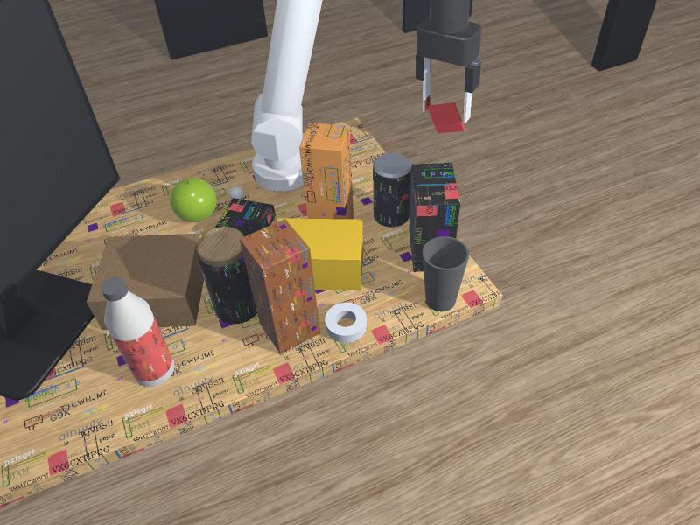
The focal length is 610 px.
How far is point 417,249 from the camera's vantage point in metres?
0.989

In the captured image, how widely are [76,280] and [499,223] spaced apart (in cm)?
157.1

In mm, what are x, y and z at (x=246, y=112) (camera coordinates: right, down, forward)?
(-470, -680, 2782)

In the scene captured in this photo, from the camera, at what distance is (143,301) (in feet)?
2.697

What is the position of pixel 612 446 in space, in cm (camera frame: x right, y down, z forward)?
(69.9, 49.2, 163.8)

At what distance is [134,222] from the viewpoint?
1139mm

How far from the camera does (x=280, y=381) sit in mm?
895

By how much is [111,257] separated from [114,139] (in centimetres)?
189.5

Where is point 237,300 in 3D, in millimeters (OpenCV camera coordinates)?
(-169, 57, 923)

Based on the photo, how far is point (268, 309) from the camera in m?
0.861

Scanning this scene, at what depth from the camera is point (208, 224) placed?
3.701 feet

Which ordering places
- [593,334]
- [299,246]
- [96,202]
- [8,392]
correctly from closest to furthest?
[299,246] → [8,392] → [96,202] → [593,334]

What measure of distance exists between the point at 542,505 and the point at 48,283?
4.107 ft

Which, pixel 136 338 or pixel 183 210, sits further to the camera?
pixel 183 210

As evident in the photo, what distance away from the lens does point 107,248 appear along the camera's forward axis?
3.258 ft

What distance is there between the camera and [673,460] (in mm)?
1605

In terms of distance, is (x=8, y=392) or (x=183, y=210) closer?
(x=8, y=392)

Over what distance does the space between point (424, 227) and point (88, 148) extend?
563 mm

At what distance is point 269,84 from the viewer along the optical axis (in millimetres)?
1052

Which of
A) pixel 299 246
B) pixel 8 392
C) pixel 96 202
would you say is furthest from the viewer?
pixel 96 202

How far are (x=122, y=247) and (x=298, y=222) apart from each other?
0.941 ft

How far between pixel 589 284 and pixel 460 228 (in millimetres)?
478
